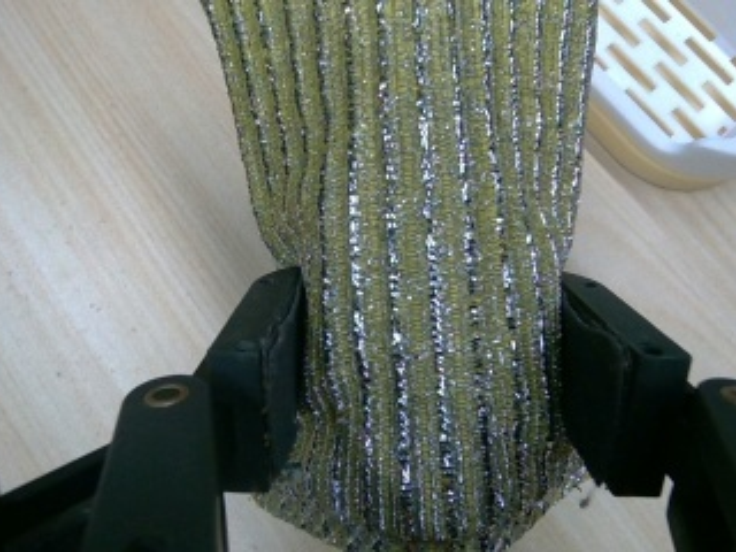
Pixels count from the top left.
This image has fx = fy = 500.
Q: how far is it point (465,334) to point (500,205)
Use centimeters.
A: 2.2
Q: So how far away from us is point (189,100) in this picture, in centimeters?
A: 17.3
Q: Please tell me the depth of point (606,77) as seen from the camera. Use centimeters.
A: 17.1
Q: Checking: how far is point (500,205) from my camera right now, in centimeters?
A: 8.0
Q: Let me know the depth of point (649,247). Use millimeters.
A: 173
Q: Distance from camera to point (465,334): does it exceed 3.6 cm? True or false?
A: True
